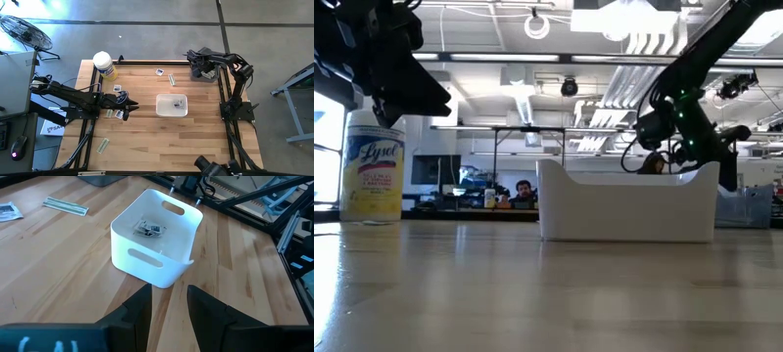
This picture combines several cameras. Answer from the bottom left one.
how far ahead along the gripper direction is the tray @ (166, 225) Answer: 31.6 centimeters.
